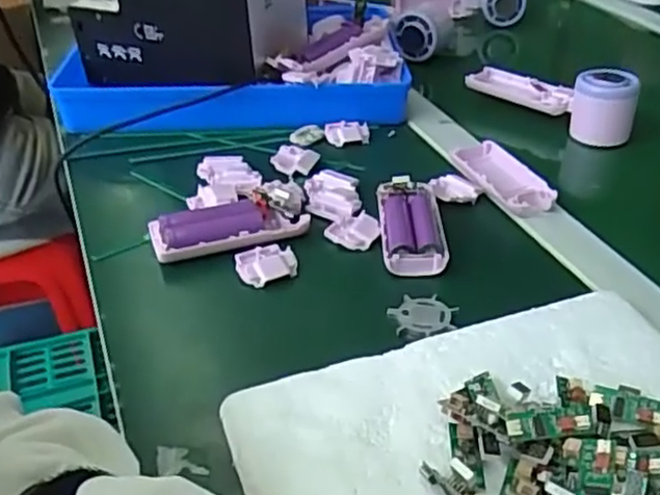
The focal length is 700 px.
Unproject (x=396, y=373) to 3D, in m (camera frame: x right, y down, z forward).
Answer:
(0.037, 0.069, 0.375)

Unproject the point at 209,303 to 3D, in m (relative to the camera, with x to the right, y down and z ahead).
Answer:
(-0.079, 0.039, 0.482)

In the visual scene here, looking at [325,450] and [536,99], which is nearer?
[325,450]

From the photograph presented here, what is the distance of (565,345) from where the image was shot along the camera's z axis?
385 millimetres

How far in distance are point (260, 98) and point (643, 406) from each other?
1.418 feet

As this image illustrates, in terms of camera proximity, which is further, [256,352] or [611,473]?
[256,352]

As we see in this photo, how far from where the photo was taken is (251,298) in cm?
47.7

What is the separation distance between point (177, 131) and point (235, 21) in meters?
0.107

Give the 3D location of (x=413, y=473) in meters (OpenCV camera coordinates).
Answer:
(0.039, 0.106, 0.318)

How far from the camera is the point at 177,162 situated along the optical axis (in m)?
0.612

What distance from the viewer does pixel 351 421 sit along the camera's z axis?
0.348m

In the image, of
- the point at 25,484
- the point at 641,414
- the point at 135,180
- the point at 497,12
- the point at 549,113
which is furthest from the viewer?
the point at 497,12

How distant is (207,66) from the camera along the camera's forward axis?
0.669m

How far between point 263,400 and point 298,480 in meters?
0.054

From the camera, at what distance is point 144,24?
648 mm

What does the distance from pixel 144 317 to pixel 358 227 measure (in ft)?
0.517

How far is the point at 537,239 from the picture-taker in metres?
0.507

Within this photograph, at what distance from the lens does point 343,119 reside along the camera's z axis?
0.646 m

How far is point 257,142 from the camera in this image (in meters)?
0.632

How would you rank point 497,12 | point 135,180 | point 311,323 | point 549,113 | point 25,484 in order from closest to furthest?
1. point 25,484
2. point 311,323
3. point 135,180
4. point 549,113
5. point 497,12

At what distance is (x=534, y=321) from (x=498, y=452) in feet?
0.385

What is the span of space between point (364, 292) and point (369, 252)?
41mm

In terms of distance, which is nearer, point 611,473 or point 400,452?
point 611,473
